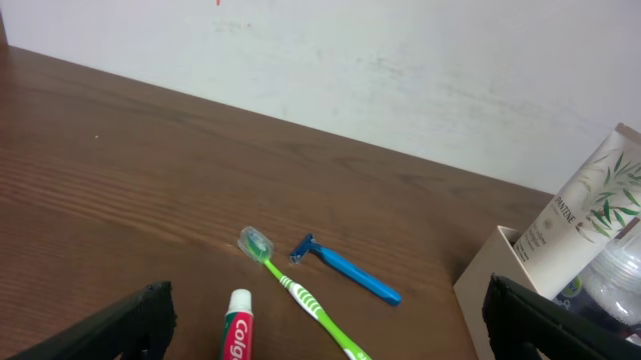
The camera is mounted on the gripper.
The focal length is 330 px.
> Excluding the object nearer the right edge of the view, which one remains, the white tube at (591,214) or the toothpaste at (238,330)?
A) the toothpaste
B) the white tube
A) the toothpaste
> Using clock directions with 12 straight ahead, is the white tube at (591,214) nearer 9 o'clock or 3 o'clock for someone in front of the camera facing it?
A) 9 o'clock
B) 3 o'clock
A) 9 o'clock
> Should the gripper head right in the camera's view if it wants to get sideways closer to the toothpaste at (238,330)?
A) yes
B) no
B) no
